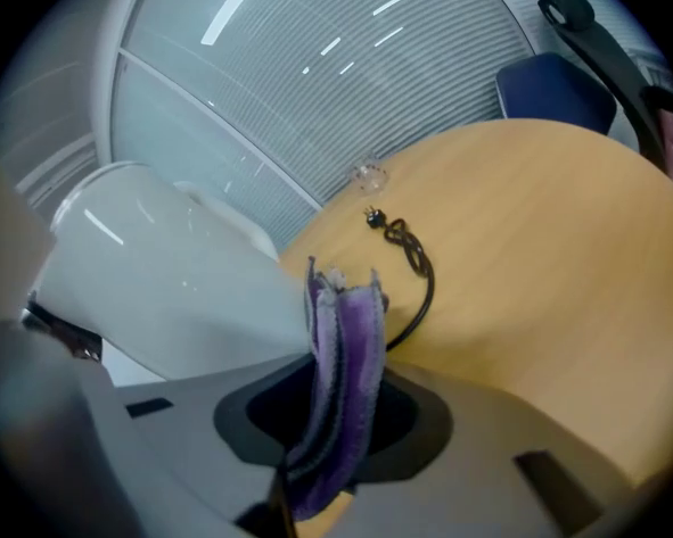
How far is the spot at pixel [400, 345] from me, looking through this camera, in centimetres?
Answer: Around 14.1 centimetres.
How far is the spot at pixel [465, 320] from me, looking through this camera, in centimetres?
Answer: Around 11.6 centimetres.
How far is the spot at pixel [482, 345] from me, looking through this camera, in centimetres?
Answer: Around 9.4 centimetres.
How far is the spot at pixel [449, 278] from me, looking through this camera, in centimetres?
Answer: Around 14.6 centimetres.
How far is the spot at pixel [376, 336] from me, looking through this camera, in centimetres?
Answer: Around 7.0 centimetres.
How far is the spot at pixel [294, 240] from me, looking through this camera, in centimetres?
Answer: Around 78.7 centimetres.
